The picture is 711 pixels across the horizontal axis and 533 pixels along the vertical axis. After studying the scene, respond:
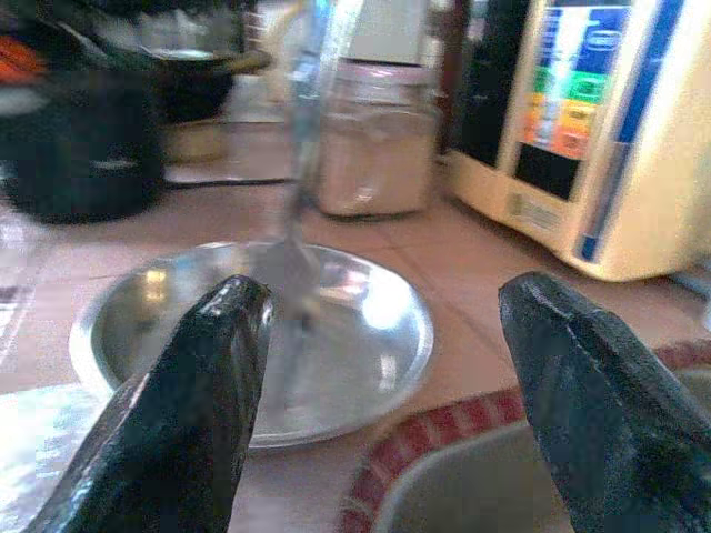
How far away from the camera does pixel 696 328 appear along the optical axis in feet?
1.048

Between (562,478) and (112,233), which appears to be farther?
(112,233)

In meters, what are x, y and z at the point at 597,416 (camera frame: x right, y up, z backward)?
(0.035, -0.023, -0.064)

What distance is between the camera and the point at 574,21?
0.320 meters

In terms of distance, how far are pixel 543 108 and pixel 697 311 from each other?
193 mm

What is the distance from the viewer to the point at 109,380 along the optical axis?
0.191 m

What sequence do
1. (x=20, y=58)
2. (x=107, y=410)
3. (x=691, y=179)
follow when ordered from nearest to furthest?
(x=107, y=410), (x=691, y=179), (x=20, y=58)

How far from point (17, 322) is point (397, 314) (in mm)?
232

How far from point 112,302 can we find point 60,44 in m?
0.248

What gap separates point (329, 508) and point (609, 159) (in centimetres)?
28.0

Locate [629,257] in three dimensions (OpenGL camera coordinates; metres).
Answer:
(0.197, 0.002, -0.322)

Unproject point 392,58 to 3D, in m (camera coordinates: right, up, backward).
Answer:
(0.032, 0.178, -0.394)

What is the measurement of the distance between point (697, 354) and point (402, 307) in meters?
0.204

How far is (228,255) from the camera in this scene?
292 millimetres

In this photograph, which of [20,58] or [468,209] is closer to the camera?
[20,58]

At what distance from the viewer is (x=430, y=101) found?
0.410 metres

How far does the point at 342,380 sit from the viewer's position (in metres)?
0.246

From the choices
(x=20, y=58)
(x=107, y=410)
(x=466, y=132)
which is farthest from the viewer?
(x=466, y=132)

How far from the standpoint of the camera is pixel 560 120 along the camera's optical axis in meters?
0.339

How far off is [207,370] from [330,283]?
237 millimetres

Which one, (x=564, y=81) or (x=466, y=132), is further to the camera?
(x=466, y=132)

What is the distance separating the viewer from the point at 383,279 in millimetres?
282

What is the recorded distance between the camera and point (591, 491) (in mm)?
66
